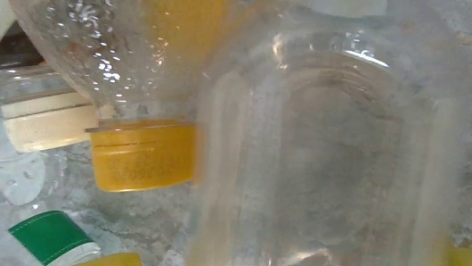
Along the camera's viewing axis, the yellow-orange cap at 141,155 is 0.094 m out.
The yellow-orange cap at 141,155 has a width of 0.018 m.
In real life, the yellow-orange cap at 141,155 is about 0.028 m long.
